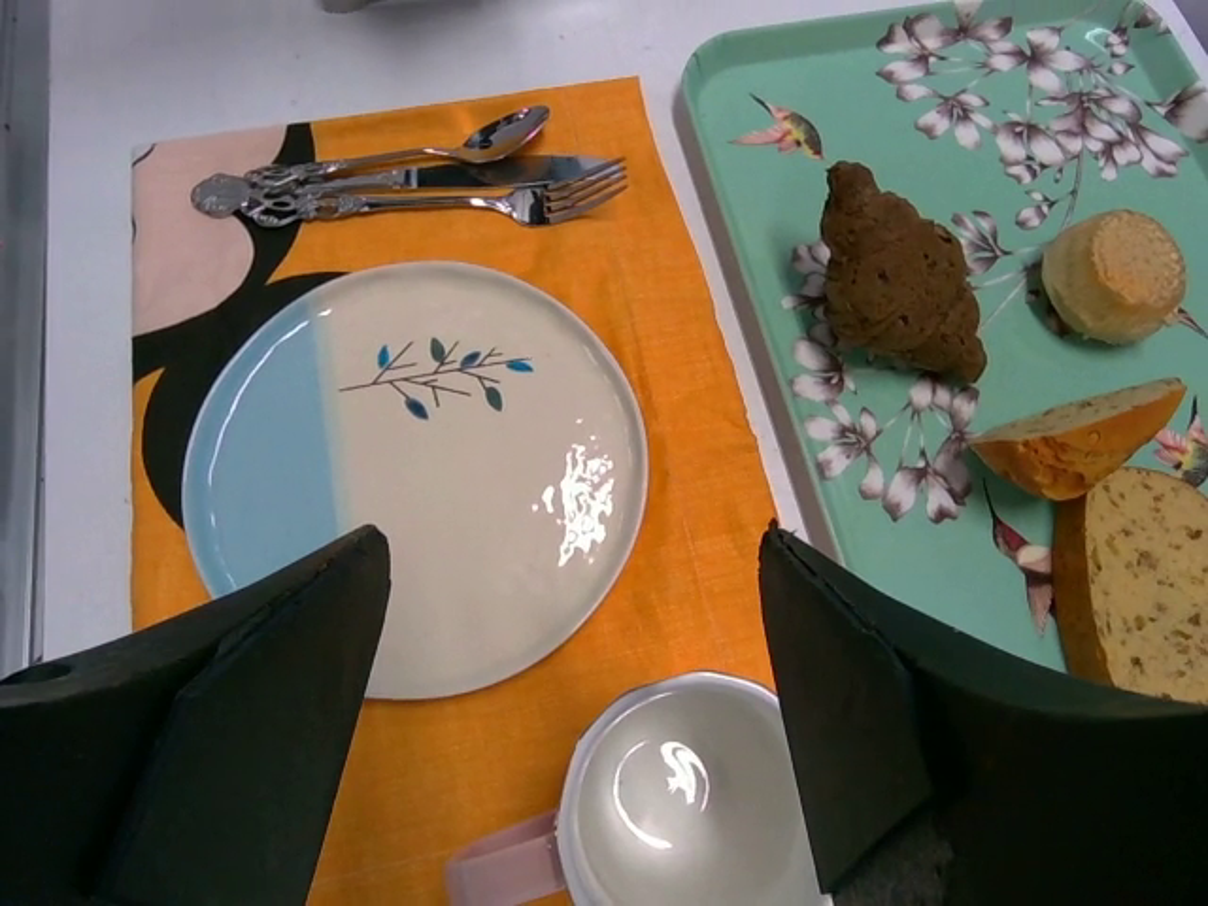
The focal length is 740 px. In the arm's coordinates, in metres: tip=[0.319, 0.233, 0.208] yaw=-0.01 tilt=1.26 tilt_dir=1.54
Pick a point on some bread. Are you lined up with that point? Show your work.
Bread: pixel (1067, 448)
Spot straight below the gripper: (558, 654)
Offset right in the image: about 0.212 m
Offset up in the image: about 0.083 m
Image right, in the arm's axes = (cos(yaw), sin(yaw)) = (cos(-0.01), sin(-0.01)) = (1.000, -0.010)
Image up, in the arm's axes = (-sin(yaw), cos(yaw)) = (0.010, 1.000)
Move = offset right * image right + offset up * image up = 0.212 * (1.000, -0.010) + 0.083 * (0.010, 1.000) = (0.213, 0.081) m
New position = tip + move = (0.319, 0.233) + (0.213, 0.081) = (0.532, 0.314) m
Distance to move = sqrt(0.213^2 + 0.081^2) = 0.228 m
Lined up (within 0.02 m)? 0.228 >= 0.02, so no
